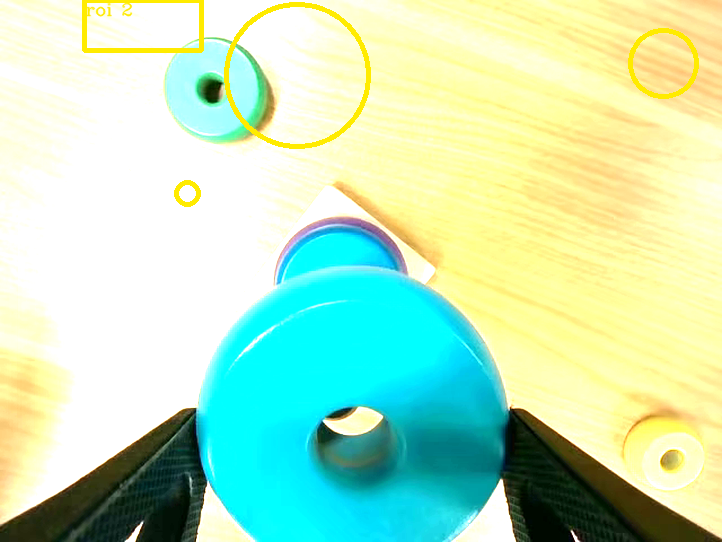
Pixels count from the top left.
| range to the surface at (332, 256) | 23 cm |
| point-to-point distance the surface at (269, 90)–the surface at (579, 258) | 23 cm |
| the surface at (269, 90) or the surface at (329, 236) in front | The surface at (329, 236) |
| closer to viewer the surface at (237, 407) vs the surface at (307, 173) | The surface at (237, 407) |
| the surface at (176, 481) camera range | 7 cm |
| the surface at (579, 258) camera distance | 29 cm |
